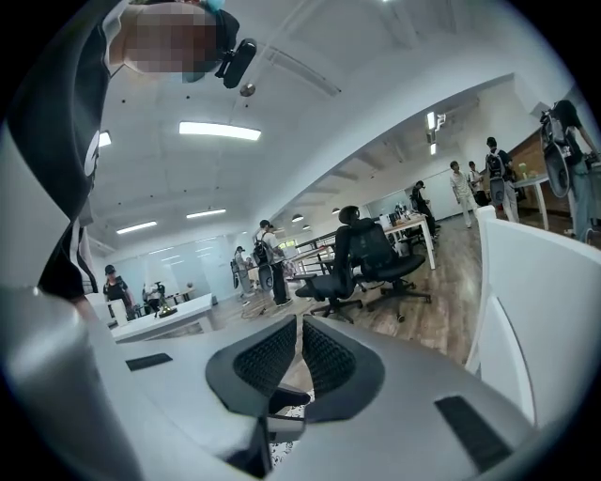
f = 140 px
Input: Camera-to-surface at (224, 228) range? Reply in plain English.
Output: It's 16.7 ft away.
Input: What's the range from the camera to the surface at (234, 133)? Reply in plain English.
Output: Roughly 5.4 ft from the viewpoint.
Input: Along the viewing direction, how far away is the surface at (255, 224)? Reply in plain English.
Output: Approximately 17.5 ft.
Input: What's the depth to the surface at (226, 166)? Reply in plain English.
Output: I'd say 11.0 ft.
